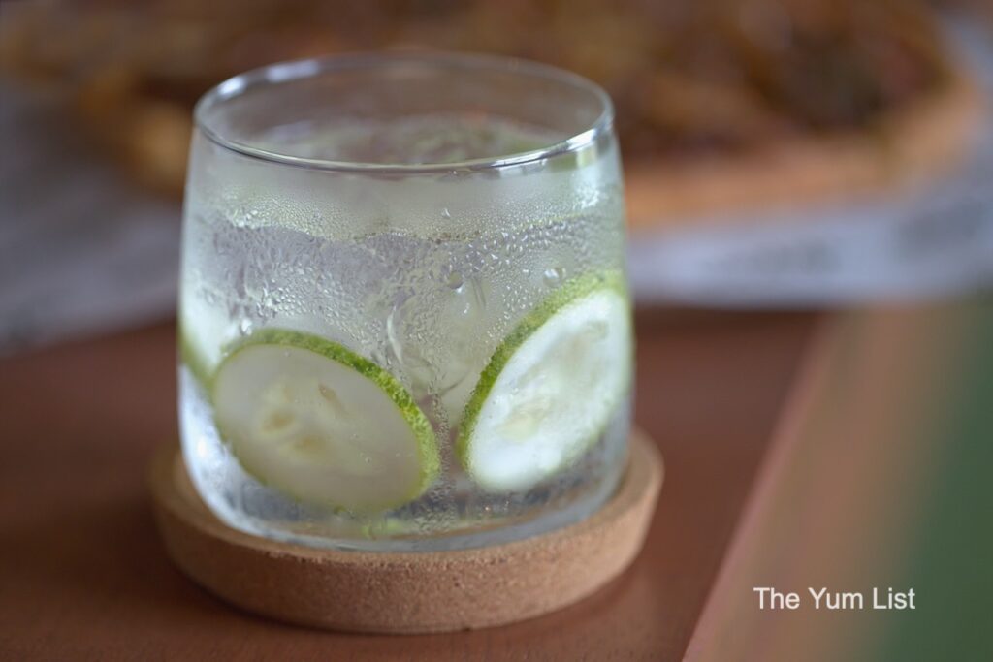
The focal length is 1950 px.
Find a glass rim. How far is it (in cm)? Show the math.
Pixel: (387, 59)
Opposite edges: (194, 108), (611, 110)
Apparent size = sqrt((611 - 194)**2 + (110 - 108)**2) = 417 px
Physical size ~ 8.6 cm
Depth = focal length * physical size / apparent size = 1950 * 8.6 / 417 = 40.2 cm
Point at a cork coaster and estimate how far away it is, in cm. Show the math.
Pixel: (405, 575)
Opposite edges: (178, 563), (635, 554)
Apparent size = sqrt((635 - 178)**2 + (563 - 554)**2) = 457 px
Physical size ~ 8.9 cm
Depth = focal length * physical size / apparent size = 1950 * 8.9 / 457 = 38.0 cm
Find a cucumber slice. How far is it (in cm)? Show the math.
Pixel: (323, 424)
Opposite edges: (217, 368), (432, 482)
Apparent size = sqrt((432 - 217)**2 + (482 - 368)**2) = 243 px
Physical size ~ 4.5 cm
Depth = focal length * physical size / apparent size = 1950 * 4.5 / 243 = 36.1 cm
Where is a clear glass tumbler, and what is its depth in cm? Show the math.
Pixel: (402, 303)
Opposite edges: (399, 550), (410, 53)
Apparent size = sqrt((410 - 399)**2 + (550 - 53)**2) = 497 px
Physical size ~ 9.4 cm
Depth = focal length * physical size / apparent size = 1950 * 9.4 / 497 = 36.9 cm
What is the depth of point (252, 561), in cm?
37.5
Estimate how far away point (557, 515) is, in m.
0.386
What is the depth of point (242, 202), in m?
0.366
